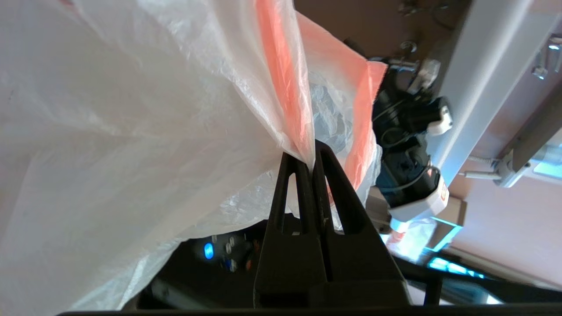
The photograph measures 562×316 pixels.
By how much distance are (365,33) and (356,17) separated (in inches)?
2.54

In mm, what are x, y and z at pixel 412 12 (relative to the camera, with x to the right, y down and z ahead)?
(415, -469, 891)

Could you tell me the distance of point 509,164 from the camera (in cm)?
107.0

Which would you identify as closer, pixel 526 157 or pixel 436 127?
pixel 436 127

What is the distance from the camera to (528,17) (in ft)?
1.436

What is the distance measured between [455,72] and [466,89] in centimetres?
4.7

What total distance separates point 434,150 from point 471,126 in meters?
0.104

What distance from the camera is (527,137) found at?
3.233ft

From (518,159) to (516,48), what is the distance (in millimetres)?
752

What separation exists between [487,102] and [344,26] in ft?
2.021

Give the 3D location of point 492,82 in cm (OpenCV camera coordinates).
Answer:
(39.8, -14.9, 53.0)

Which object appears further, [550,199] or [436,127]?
[550,199]

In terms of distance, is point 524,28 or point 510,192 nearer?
point 524,28

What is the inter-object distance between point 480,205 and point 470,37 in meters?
1.248

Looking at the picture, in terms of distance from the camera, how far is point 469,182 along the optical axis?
1338 mm

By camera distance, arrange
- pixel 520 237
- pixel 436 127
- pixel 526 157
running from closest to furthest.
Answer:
1. pixel 436 127
2. pixel 526 157
3. pixel 520 237

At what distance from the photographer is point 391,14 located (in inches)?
36.48

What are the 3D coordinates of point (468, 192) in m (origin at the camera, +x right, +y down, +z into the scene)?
(0.920, 0.149, 1.390)

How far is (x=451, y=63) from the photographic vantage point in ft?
1.696

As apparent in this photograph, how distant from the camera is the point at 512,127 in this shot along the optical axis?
39.89 inches

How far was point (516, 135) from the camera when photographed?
1.032 m

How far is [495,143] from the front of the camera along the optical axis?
1092mm

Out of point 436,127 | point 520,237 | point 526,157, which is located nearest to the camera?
point 436,127
